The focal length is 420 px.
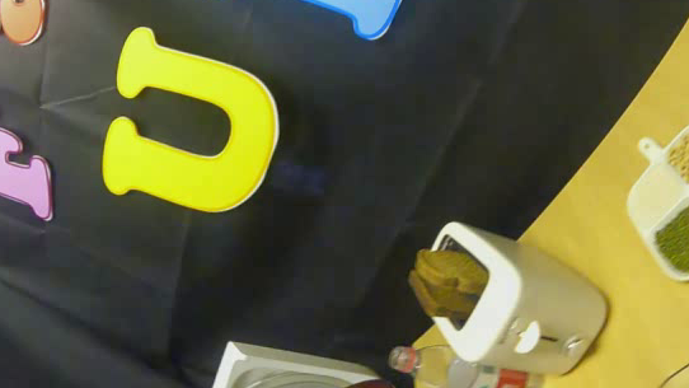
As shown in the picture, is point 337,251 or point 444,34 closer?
point 444,34

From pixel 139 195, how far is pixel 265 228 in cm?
25.1

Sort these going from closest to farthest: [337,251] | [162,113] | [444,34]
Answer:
1. [444,34]
2. [162,113]
3. [337,251]

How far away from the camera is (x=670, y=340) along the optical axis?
311 millimetres

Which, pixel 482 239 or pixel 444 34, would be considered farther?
pixel 444 34

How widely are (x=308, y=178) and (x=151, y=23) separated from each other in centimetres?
39.6

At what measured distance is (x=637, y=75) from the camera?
523 mm

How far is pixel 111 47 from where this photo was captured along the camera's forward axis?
0.58 m

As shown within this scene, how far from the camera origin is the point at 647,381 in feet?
1.03

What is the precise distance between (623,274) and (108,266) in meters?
0.93

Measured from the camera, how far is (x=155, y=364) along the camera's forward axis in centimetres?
83.2

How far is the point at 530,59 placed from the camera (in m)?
0.55

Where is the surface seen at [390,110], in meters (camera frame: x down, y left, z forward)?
(-0.145, -0.070, 0.613)

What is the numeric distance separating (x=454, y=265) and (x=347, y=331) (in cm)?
43.4

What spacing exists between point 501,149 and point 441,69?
0.568ft

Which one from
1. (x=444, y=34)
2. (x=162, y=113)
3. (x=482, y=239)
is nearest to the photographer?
(x=482, y=239)

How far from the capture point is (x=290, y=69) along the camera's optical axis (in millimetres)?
593

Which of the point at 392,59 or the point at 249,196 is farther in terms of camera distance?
the point at 249,196

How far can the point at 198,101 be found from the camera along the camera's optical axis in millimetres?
619

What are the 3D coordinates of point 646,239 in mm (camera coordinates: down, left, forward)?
(48, -359, 393)

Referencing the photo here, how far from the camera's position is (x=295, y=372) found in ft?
1.39

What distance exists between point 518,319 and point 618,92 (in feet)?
1.52

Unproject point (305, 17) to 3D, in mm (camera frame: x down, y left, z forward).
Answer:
(-295, 54, 552)
